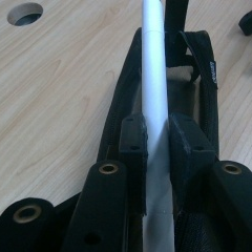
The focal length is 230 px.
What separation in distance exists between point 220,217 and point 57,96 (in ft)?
0.68

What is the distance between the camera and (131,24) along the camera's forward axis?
0.28 m

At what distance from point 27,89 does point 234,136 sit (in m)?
0.21

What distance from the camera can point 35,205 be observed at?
0.06 meters

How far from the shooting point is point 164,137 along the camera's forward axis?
0.10 m

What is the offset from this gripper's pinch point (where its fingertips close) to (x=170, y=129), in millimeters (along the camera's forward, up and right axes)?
(-11, 5, 5)

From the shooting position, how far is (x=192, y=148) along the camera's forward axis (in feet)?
0.25

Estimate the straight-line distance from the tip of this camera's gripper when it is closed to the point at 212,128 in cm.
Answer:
3.8

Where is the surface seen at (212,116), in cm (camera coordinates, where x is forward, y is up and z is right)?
(13.9, 0.6, 5.4)

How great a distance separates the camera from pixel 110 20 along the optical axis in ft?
0.95

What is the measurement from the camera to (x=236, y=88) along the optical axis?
0.22 meters

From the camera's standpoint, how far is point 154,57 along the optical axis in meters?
0.12

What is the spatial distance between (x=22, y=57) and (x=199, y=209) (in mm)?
268

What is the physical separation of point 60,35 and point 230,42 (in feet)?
0.67

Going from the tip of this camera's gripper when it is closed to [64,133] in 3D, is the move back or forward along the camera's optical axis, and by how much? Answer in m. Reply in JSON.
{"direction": "forward", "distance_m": 0.107}

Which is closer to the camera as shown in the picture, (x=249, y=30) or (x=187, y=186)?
(x=187, y=186)

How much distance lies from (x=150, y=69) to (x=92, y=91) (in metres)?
0.13

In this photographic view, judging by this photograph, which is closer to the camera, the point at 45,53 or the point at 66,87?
the point at 66,87

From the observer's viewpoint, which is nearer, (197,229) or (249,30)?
(197,229)

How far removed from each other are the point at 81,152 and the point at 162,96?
0.388ft

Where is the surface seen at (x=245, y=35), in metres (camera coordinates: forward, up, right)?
(0.255, 0.105, 0.137)

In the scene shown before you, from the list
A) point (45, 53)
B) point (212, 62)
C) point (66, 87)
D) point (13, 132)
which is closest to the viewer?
point (212, 62)

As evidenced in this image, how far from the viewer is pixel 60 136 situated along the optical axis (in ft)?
0.72

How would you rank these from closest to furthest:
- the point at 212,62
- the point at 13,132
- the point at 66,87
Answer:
the point at 212,62
the point at 13,132
the point at 66,87

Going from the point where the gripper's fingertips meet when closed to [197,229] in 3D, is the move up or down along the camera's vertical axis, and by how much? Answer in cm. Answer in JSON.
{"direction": "down", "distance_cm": 3.6}

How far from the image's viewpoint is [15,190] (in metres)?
0.20

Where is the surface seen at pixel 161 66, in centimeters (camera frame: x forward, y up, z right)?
(12.1, 3.2, 1.9)
